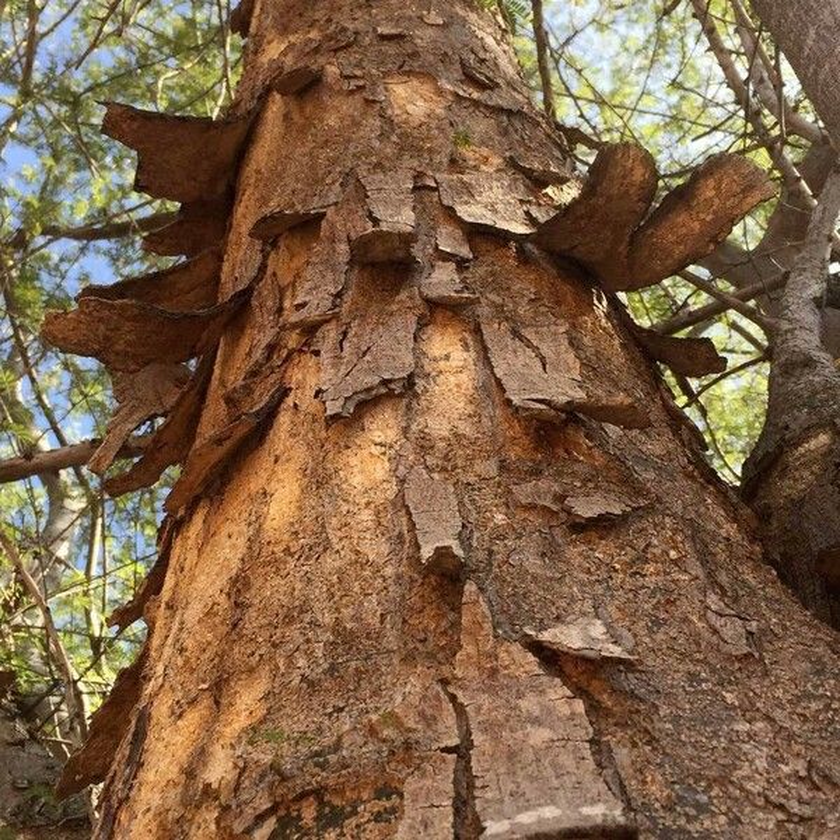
the surface at (412, 170) or the surface at (700, 557) farther away: The surface at (412, 170)
range to the curled bark flake at (664, 230): 1.41 m
straight-line distance the curled bark flake at (664, 230) to the surface at (412, 170): 0.26 m
measured depth of the surface at (634, 235): 1.42 m
the surface at (422, 184) depth (from camera): 1.46 m
the surface at (634, 235) to the surface at (422, 184) straight line: 0.21 m
